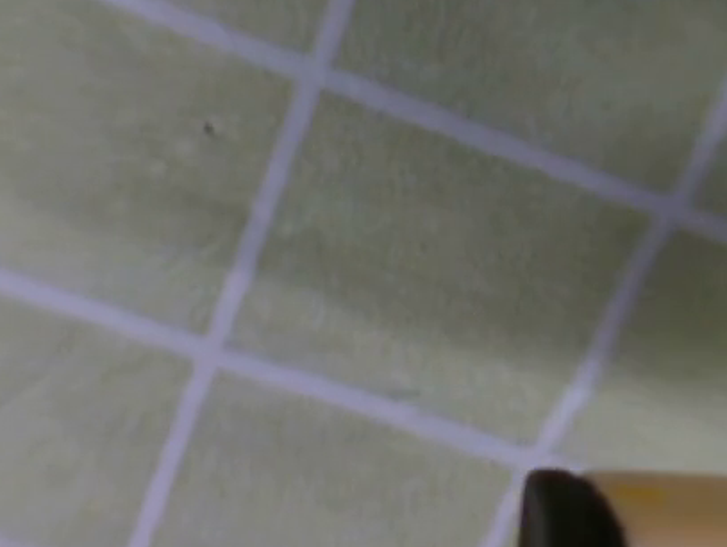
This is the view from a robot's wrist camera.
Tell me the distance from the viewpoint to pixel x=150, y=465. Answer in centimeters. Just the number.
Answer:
16.7
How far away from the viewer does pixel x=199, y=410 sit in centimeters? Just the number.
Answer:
16.4
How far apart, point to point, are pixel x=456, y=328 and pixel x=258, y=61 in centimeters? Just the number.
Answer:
4.9
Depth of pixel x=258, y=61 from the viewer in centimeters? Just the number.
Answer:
14.4
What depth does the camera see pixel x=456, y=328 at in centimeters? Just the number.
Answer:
16.1
